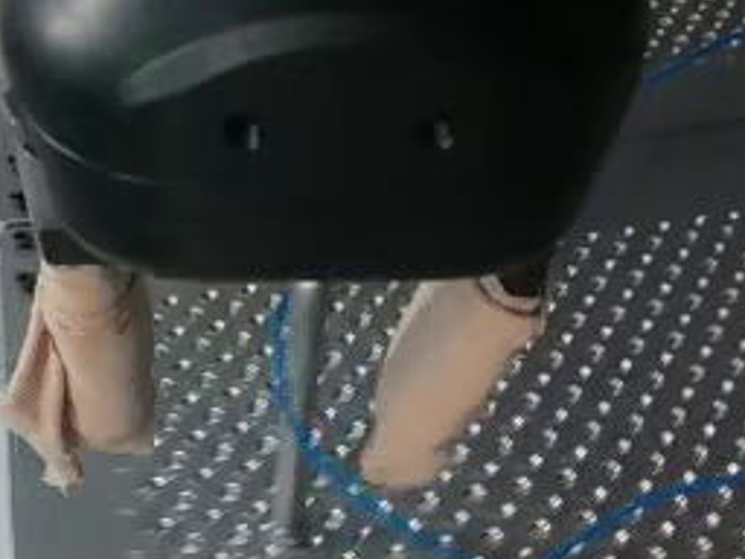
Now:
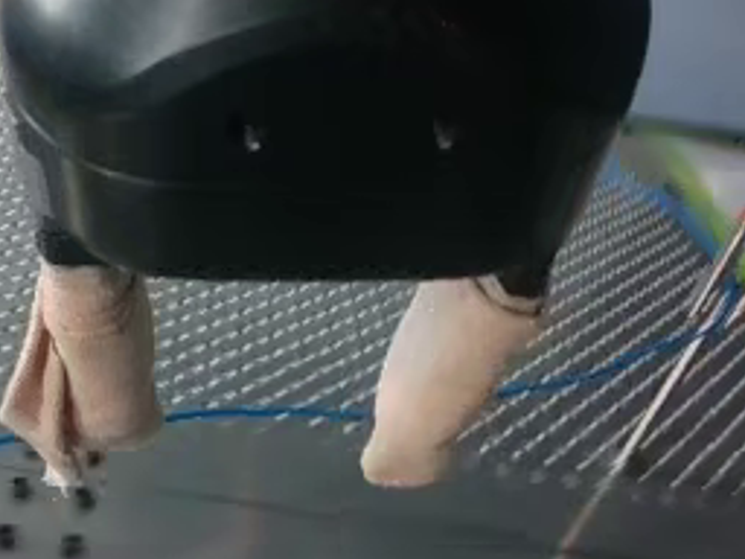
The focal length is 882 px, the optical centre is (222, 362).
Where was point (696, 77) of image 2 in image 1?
out of view
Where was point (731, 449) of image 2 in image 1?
out of view
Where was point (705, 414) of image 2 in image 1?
out of view
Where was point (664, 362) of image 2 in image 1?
out of view
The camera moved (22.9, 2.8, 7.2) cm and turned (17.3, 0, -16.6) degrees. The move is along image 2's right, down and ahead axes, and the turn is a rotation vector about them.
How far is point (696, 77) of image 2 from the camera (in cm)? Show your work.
Match in image 1: out of view, so can't triangulate
Depth by eye ≈ 114.2 cm
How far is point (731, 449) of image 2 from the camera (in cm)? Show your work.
Match in image 1: out of view, so can't triangulate
Depth by eye ≈ 55.7 cm
